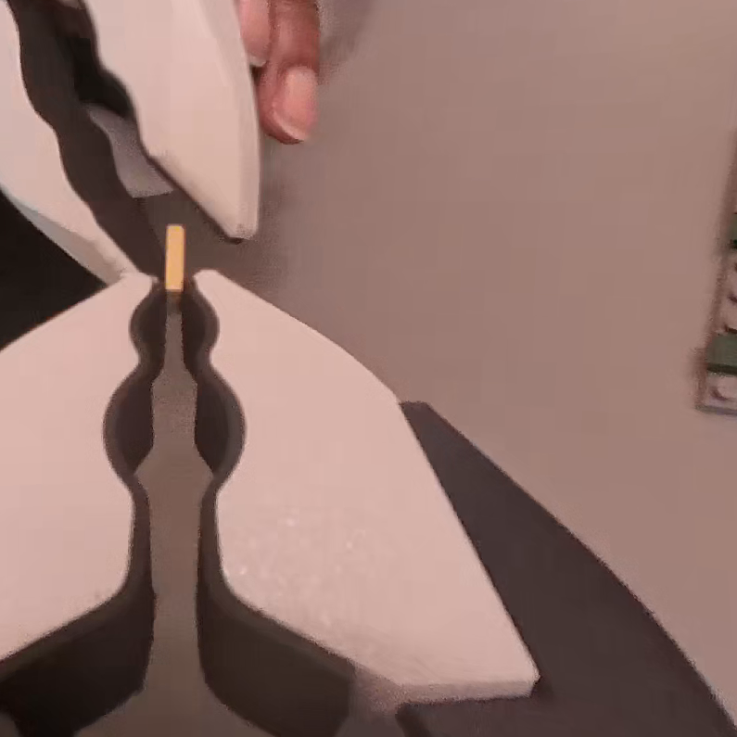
Question: So how far away from us is pixel <205, 247> in this picture? Reply in plain English.
Answer: Estimated at 26.2 centimetres.

Question: Of pixel <397, 128> and pixel <69, 458>, which sits deeper in the scene? Reply in plain English.
Answer: Pixel <397, 128> lies farther out.

Question: Tell me how far into the scene pixel <619, 121> sits, measured from the camera. Reply in plain English.
Answer: Maybe 23.1 centimetres.

Question: From this vantage point, how far off is pixel <135, 604>? Reply in plain English.
Answer: Roughly 6.9 centimetres from the viewpoint.

Question: What's the distance to pixel <31, 212> from the camera position? Reply in plain English.
Answer: That's 15.3 centimetres.

Question: From the camera, how far is pixel <472, 198>? Reply in plain English.
Answer: Approximately 23.4 centimetres.

Question: How far apart are pixel <397, 128> and pixel <31, 212> in real space, point to point? Reply in plain English.
Answer: approx 14.2 centimetres

